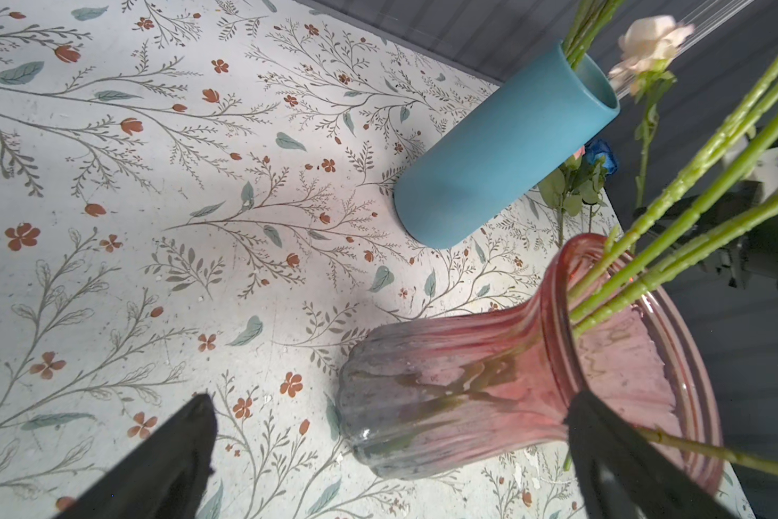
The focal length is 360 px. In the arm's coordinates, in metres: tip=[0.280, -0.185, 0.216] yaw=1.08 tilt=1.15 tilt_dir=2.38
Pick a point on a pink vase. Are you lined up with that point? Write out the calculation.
Pink vase: pixel (457, 390)
Going straight down, the gripper lands at: (235, 446)
Error right in the picture ≈ 0.086 m
Error up in the picture ≈ 0.021 m
Picture right, in the arm's axes = (cos(yaw), sin(yaw)) = (cos(1.08), sin(1.08)) = (0.471, 0.882)
Picture up, in the arm's axes = (-sin(yaw), cos(yaw)) = (-0.882, 0.471)
Move = error right × picture right + error up × picture up = 0.086 × (0.471, 0.882) + 0.021 × (-0.882, 0.471) = (0.022, 0.086) m
New position = tip + move = (0.280, -0.185) + (0.022, 0.086) = (0.302, -0.099) m
Distance to move = √(0.022² + 0.086²) = 0.089 m
Lined up (within 0.02 m)? 0.089 ≥ 0.02, so no
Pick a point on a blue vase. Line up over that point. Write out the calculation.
Blue vase: pixel (553, 106)
Going straight down, the gripper lands at: (235, 446)
Error right in the picture ≈ 0.138 m
Error up in the picture ≈ 0.194 m
Picture right, in the arm's axes = (cos(yaw), sin(yaw)) = (cos(1.08), sin(1.08)) = (0.471, 0.882)
Picture up, in the arm's axes = (-sin(yaw), cos(yaw)) = (-0.882, 0.471)
Move = error right × picture right + error up × picture up = 0.138 × (0.471, 0.882) + 0.194 × (-0.882, 0.471) = (-0.106, 0.213) m
New position = tip + move = (0.280, -0.185) + (-0.106, 0.213) = (0.174, 0.028) m
Distance to move = √((-0.106)² + 0.213²) = 0.238 m
Already lined up (within 0.02 m)? 0.238 ≥ 0.02, so no
